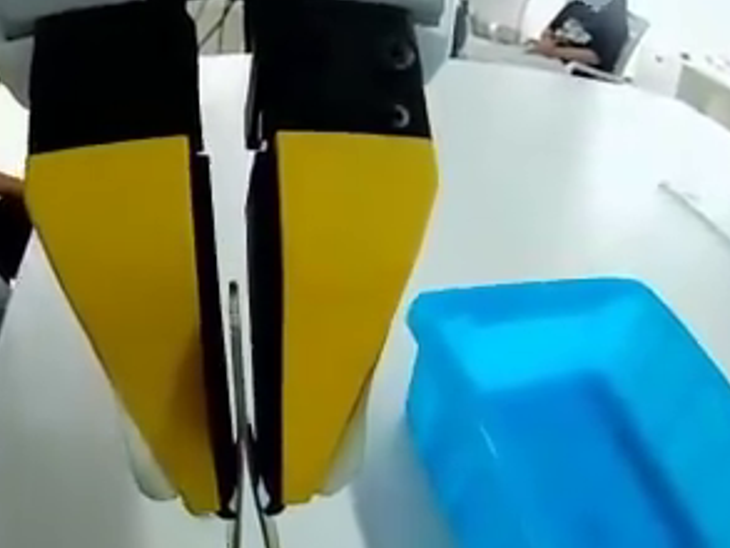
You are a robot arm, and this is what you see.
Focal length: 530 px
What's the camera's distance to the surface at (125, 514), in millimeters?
About 152 mm from the camera.
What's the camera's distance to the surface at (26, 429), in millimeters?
About 172 mm from the camera.
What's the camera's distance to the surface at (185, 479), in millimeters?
About 58 mm from the camera.
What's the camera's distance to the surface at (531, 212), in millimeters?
About 376 mm from the camera.
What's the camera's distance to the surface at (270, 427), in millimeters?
About 63 mm from the camera.
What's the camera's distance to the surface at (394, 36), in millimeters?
About 70 mm from the camera.
